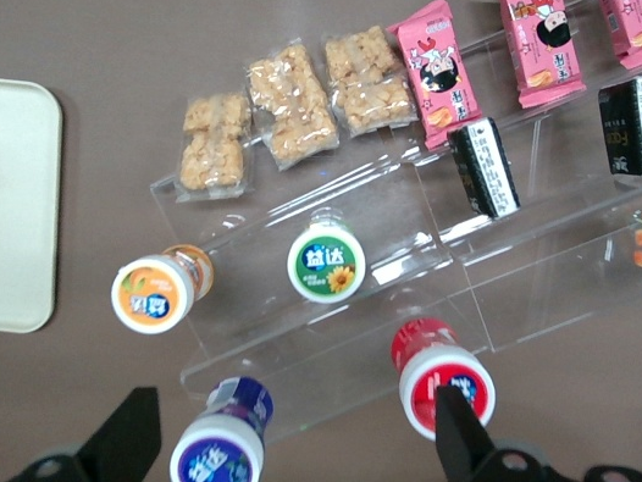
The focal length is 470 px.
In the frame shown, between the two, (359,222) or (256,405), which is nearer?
(256,405)

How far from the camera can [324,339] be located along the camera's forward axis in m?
0.512

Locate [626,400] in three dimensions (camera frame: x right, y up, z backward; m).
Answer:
(0.336, -0.176, -0.509)

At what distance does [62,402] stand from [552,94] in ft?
1.980

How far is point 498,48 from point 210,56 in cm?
29.5

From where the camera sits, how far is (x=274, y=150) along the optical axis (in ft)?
1.462

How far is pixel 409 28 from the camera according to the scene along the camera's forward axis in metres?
0.408

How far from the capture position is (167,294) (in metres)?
0.339

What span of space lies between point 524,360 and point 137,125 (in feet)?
1.593

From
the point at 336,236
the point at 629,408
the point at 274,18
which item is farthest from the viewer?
the point at 629,408

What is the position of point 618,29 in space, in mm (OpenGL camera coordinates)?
(269, 191, -411)

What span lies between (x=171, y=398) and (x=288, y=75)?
37.0cm

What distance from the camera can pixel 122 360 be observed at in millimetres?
526

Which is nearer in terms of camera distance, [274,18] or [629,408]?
[274,18]

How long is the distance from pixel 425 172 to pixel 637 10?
23.1cm

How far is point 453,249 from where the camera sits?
495mm

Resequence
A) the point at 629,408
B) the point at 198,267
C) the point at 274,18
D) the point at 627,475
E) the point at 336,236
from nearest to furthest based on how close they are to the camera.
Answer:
the point at 627,475, the point at 336,236, the point at 198,267, the point at 274,18, the point at 629,408

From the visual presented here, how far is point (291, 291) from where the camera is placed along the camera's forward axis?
0.508 metres

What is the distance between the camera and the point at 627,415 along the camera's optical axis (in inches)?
20.13

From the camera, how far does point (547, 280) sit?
0.496m

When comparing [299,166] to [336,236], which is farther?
[299,166]

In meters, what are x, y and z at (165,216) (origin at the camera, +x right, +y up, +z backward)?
(-0.166, 0.026, -0.505)

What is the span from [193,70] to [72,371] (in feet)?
1.170
